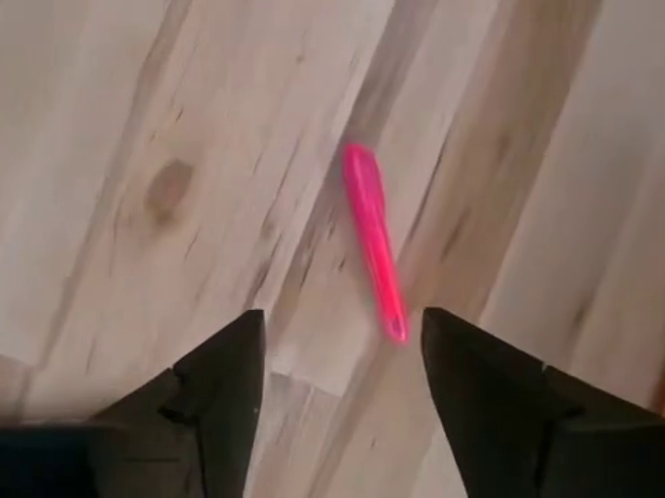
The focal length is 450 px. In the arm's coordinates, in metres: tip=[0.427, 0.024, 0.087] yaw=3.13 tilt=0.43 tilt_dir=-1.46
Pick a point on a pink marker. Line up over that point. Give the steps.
Pink marker: at (374, 260)
Where the gripper would land: (342, 305)
Error right in the picture ≈ 0.014 m
Error up in the picture ≈ 0.020 m
Picture right, in the arm's axes = (cos(yaw), sin(yaw)) = (cos(3.13), sin(3.13)) = (-1.000, 0.012)
Picture up, in the arm's axes = (-sin(yaw), cos(yaw)) = (-0.012, -1.000)
Move = error right × picture right + error up × picture up = 0.014 × (-1.000, 0.012) + 0.020 × (-0.012, -1.000) = (-0.014, -0.020) m
New position = tip + move = (0.427, 0.024) + (-0.014, -0.020) = (0.413, 0.004) m
Distance to move = √((-0.014)² + (-0.020)²) = 0.024 m
Already lined up (within 0.02 m)? 0.024 ≥ 0.02, so no
